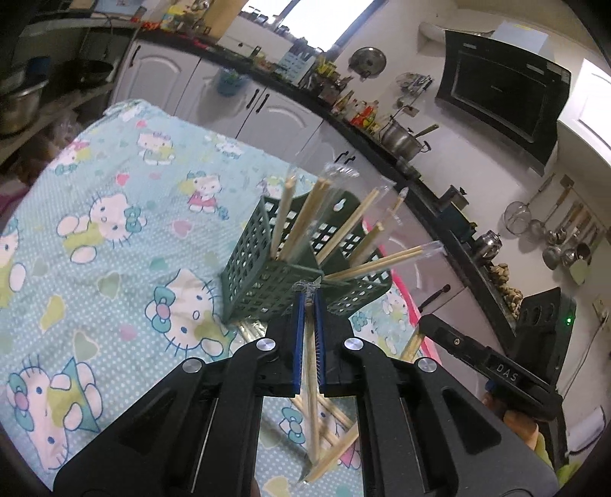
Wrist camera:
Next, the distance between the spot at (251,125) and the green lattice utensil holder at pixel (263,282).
Roughly 125.2 centimetres.
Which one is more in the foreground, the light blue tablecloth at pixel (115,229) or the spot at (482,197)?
The light blue tablecloth at pixel (115,229).
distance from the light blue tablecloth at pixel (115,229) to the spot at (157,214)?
Roughly 6.8 centimetres.
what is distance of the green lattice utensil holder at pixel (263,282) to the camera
Roughly 20.7 centimetres.
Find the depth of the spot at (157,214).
Roughly 27.0 centimetres.
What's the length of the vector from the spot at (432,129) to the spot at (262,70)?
Roughly 108.3 centimetres.
